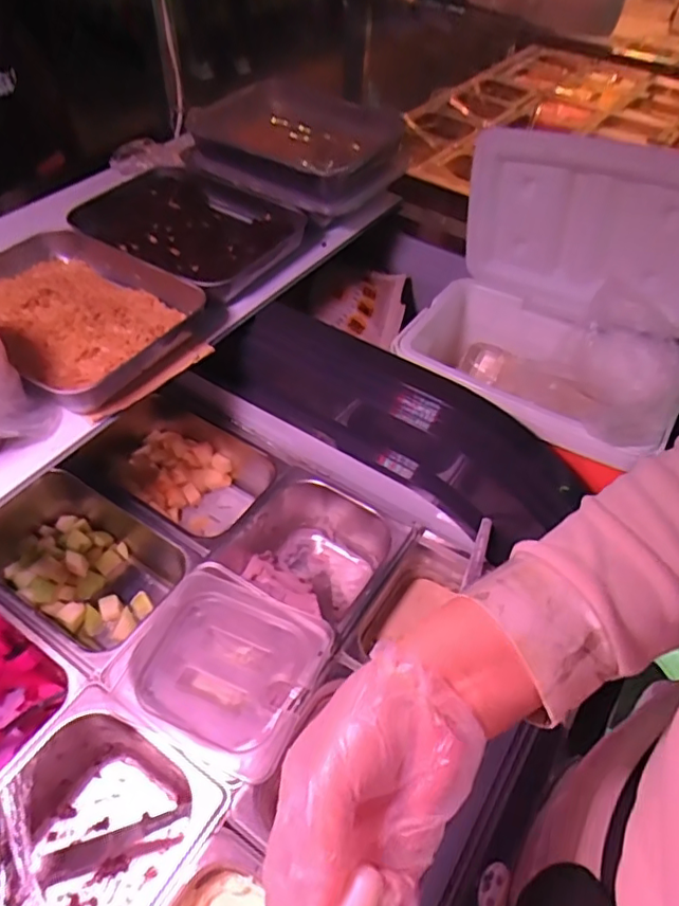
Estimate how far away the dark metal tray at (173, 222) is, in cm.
74.4
